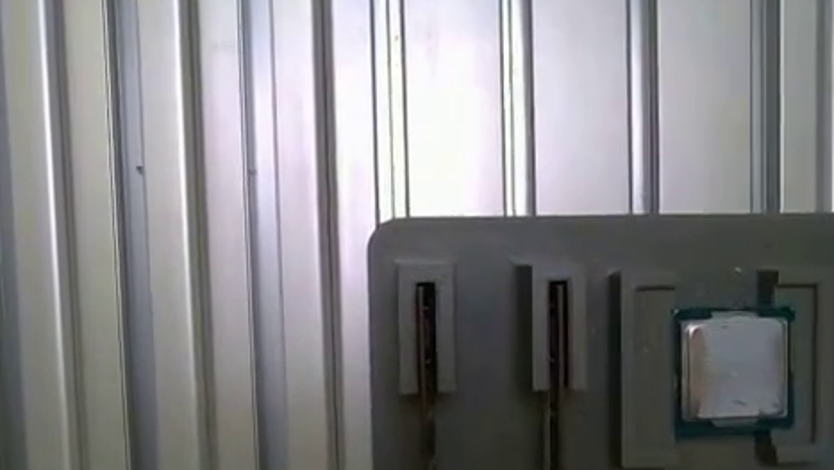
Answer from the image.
[request] If the square silver processor chip seen at (x=734, y=351) gets towed away from the middle of the image, which side goes last, left or right?
A) left B) right
[reply] A)
[request] If an object sitting exactly at the photo's centre swapped places with the square silver processor chip seen at (x=734, y=351), which way would the square silver processor chip seen at (x=734, y=351) move, left or right?
A) right B) left
[reply] B)
